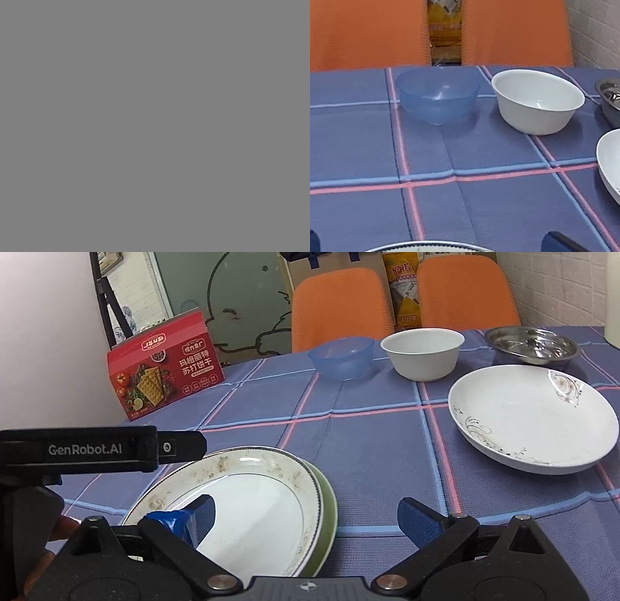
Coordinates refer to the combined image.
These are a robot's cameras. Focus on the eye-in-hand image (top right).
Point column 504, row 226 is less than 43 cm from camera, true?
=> Yep
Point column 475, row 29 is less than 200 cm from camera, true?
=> Yep
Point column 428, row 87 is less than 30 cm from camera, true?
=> Nope
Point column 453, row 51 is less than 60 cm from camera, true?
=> Nope
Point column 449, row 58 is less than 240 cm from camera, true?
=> Yep
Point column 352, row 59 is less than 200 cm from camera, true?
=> Yep
